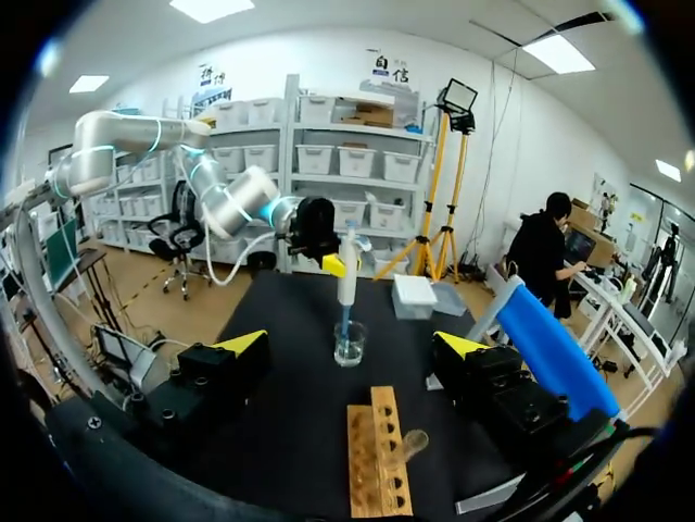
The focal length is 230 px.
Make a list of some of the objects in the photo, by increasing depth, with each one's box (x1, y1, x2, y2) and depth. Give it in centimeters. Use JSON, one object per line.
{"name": "glass beaker", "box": [334, 321, 367, 368], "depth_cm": 41.6}
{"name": "white storage bin", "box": [392, 274, 438, 320], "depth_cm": 58.9}
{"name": "black office chair", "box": [148, 181, 212, 300], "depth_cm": 135.2}
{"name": "white storage bin", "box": [213, 101, 249, 132], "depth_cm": 147.9}
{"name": "white storage bin", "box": [300, 96, 336, 124], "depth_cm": 150.2}
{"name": "white storage bin", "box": [248, 98, 282, 125], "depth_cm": 151.0}
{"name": "metal shelf", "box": [293, 123, 432, 142], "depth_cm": 156.1}
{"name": "white storage bin", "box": [213, 147, 244, 174], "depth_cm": 164.2}
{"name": "white storage bin", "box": [243, 145, 278, 173], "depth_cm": 165.0}
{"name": "white storage bin", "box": [296, 145, 334, 175], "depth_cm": 165.9}
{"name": "white storage bin", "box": [338, 147, 377, 177], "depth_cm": 167.4}
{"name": "white storage bin", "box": [384, 152, 419, 184], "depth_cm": 168.3}
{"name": "metal shelf", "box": [292, 173, 420, 191], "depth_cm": 172.7}
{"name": "white storage bin", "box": [331, 198, 367, 228], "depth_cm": 179.7}
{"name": "white storage bin", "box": [369, 203, 405, 231], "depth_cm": 183.8}
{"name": "white storage bin", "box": [244, 236, 275, 256], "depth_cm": 198.4}
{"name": "yellow tripod", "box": [374, 113, 448, 281], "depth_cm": 228.9}

